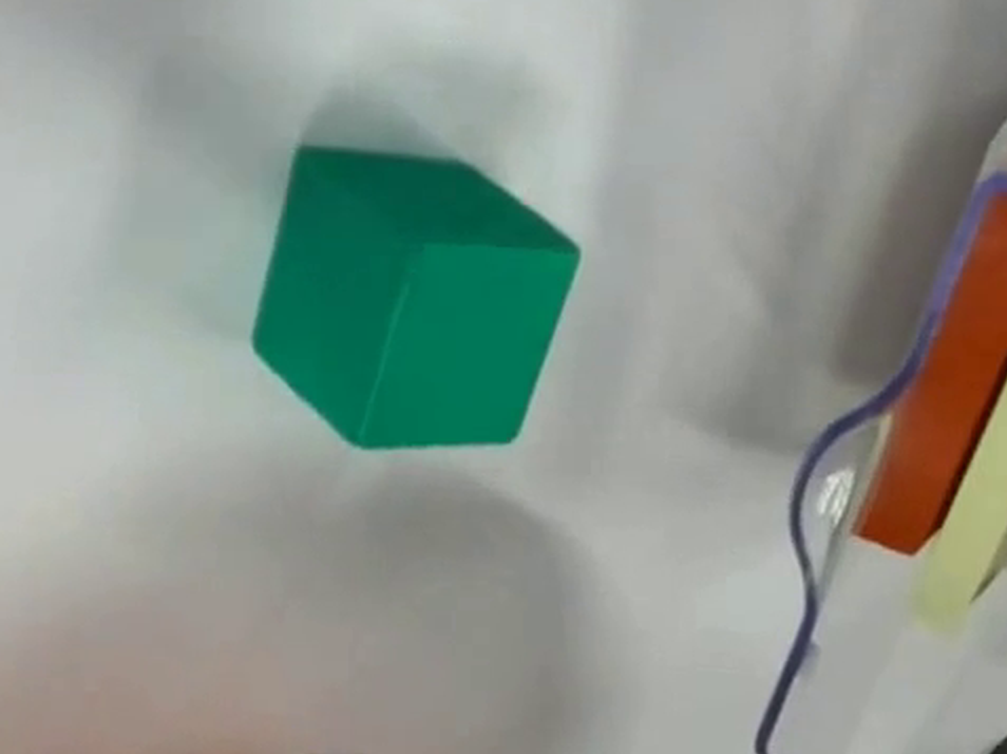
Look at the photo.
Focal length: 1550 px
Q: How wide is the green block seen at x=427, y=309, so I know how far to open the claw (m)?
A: 0.040 meters
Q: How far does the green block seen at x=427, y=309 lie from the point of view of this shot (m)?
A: 0.195 meters
